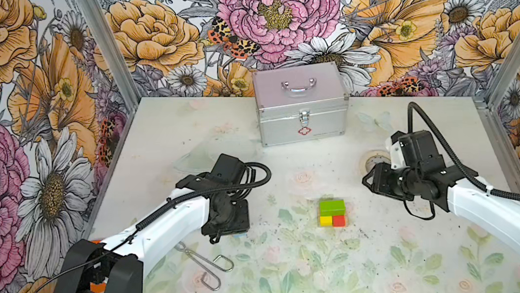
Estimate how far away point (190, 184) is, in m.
0.640
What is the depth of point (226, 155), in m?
0.734
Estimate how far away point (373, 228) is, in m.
0.948
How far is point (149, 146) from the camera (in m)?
1.114
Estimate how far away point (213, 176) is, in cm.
71.4
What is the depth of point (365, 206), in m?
0.988
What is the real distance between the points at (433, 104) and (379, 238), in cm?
53.0
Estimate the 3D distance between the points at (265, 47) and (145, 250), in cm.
75.6
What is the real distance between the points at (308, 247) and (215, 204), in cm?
35.6
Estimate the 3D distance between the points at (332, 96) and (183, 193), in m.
0.535
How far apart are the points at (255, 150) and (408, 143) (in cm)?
50.7
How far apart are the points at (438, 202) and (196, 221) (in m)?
0.413
